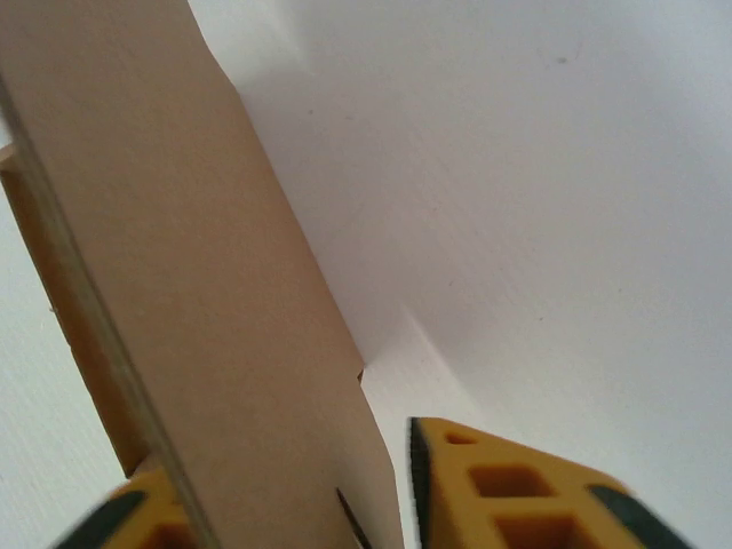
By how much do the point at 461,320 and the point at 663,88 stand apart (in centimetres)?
13.3

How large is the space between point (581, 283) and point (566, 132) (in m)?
0.07

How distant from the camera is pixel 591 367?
0.20 m

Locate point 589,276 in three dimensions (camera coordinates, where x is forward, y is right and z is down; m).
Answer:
(0.195, 0.097, 0.001)

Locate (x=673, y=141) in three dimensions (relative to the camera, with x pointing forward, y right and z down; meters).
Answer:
(0.191, 0.132, -0.057)

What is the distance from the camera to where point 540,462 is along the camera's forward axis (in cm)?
7.1

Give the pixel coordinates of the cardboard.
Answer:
(172, 229)

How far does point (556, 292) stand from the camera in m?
0.20

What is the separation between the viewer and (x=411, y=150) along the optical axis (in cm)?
20.2

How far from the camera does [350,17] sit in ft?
0.67

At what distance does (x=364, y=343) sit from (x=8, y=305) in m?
0.18

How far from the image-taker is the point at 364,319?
0.672 ft

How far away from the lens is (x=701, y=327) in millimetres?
190

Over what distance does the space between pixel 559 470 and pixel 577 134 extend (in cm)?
16.8

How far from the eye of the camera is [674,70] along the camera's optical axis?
7.51 inches
